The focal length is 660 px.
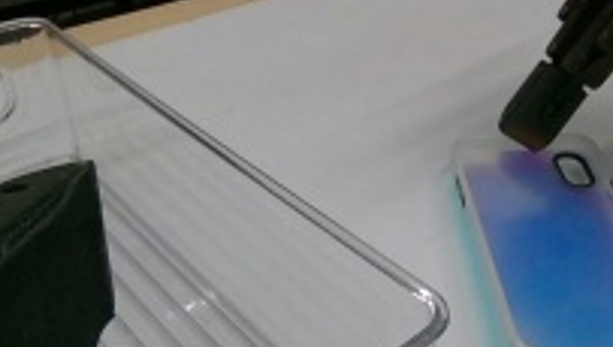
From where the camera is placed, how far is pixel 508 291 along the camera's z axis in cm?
24.7

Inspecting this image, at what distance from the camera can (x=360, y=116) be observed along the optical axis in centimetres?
38.7

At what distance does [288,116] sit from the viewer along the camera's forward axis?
38.9 centimetres

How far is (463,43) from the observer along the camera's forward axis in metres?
0.476

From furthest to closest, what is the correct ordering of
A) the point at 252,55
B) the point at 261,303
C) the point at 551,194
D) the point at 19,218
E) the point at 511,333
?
1. the point at 252,55
2. the point at 551,194
3. the point at 261,303
4. the point at 511,333
5. the point at 19,218

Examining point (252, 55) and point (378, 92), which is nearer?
point (378, 92)

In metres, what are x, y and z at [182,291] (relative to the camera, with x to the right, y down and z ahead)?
(-0.048, 0.047, 0.269)

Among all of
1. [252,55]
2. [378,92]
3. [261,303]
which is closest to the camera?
[261,303]

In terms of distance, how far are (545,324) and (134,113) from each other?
18.0cm

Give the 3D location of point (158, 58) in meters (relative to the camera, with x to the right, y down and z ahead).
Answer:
(-0.098, -0.077, 0.460)

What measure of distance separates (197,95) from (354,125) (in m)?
0.102

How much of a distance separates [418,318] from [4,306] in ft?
0.368

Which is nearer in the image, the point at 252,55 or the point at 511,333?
the point at 511,333

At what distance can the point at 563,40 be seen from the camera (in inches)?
12.02

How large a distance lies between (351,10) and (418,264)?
30.9 centimetres

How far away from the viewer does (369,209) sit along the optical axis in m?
0.310

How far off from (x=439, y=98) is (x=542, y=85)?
103 millimetres

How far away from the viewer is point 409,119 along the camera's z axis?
38.3 cm

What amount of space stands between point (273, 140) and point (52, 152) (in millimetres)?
112

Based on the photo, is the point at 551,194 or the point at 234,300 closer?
the point at 234,300

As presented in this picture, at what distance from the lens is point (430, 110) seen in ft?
1.286

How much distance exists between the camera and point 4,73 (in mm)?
320

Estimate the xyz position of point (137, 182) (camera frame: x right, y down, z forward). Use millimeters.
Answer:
(-75, 4, 309)
